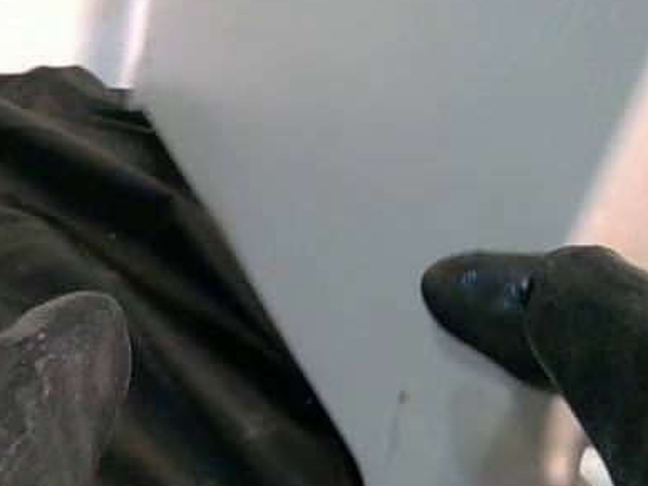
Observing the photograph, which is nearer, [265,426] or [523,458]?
[523,458]

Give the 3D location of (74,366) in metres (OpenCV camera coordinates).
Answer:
(-0.029, 0.015, 0.079)

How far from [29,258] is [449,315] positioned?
24.7 cm

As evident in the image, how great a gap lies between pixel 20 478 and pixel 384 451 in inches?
6.20

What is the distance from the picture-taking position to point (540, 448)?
0.167 metres

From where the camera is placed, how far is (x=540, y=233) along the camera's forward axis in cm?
15.4

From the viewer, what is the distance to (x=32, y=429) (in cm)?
6.8

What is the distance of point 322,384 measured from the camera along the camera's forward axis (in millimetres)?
246

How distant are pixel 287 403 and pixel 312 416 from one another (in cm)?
1.2

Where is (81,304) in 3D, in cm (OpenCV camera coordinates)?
(-3.4, 0.8, 9.2)

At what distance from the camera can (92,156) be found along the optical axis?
0.375 meters

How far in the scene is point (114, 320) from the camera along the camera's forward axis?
0.096 m

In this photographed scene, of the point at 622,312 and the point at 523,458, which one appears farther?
the point at 523,458

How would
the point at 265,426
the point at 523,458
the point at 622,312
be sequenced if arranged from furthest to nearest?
1. the point at 265,426
2. the point at 523,458
3. the point at 622,312

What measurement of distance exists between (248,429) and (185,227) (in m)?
0.134

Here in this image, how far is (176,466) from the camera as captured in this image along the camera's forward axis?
240 millimetres

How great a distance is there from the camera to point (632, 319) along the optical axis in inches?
3.26

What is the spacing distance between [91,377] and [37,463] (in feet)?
0.054

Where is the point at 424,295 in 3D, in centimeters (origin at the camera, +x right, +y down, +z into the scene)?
(2.1, 1.1, 14.6)

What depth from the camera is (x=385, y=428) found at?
0.208m

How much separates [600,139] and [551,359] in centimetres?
6.1

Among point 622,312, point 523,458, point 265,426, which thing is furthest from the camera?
point 265,426
